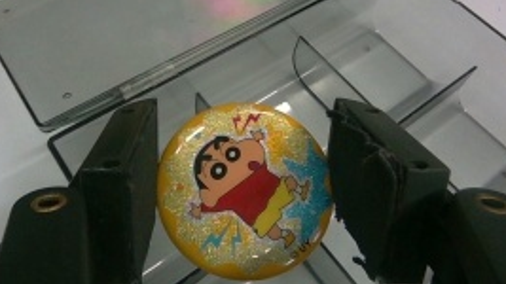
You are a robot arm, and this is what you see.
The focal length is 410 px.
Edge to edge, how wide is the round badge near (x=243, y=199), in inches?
The round badge near (x=243, y=199): about 1.5 in.
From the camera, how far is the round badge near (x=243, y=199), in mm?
89 mm, roughly.
